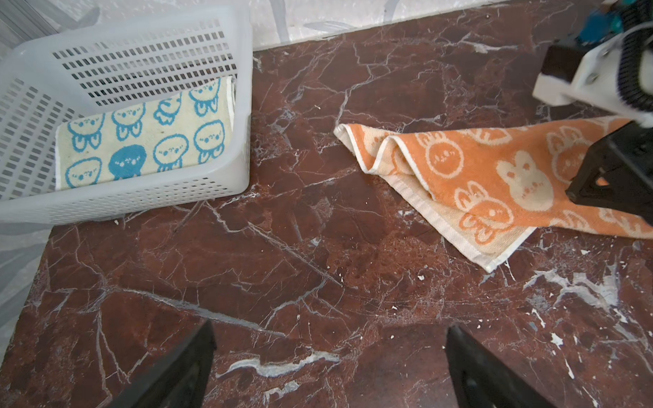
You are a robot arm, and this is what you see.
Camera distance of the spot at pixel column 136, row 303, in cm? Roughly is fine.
about 28 cm
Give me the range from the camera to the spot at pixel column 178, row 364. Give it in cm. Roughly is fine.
about 8 cm
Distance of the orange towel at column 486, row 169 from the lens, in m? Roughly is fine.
about 0.27 m
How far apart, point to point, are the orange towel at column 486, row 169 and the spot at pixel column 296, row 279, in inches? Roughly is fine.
about 10 in
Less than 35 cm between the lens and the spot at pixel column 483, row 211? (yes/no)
yes
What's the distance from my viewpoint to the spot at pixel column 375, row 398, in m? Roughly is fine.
about 0.22 m
